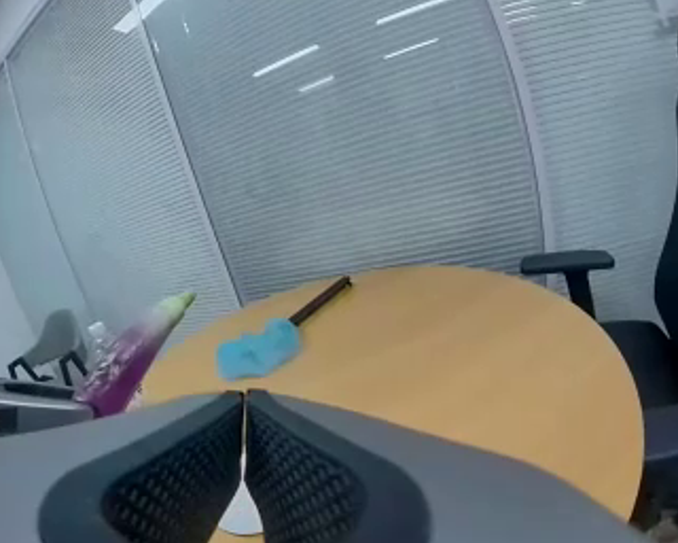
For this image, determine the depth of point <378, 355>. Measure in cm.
62.0
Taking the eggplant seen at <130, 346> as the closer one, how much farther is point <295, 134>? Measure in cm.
68.9
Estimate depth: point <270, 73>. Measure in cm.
86.7
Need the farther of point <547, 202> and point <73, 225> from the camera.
point <73, 225>
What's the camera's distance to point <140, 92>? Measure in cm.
95.6
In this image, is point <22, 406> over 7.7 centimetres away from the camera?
Yes
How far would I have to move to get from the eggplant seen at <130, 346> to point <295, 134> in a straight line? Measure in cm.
84.9
